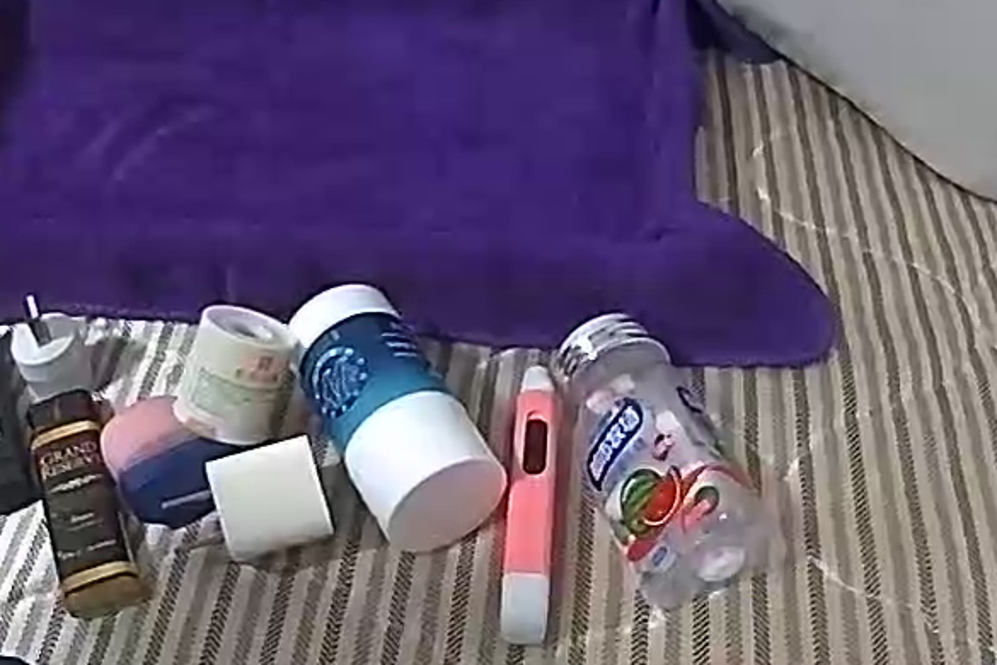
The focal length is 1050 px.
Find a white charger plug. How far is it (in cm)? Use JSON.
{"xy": [270, 498], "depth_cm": 26.5}
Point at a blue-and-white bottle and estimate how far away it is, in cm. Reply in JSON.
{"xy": [392, 427], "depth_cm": 26.9}
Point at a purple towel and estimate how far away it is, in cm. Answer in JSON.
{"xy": [300, 128], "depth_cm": 40.7}
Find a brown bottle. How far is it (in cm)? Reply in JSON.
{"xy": [87, 505], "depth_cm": 28.2}
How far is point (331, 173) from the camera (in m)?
0.388
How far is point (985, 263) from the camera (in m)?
0.357
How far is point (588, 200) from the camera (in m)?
0.372
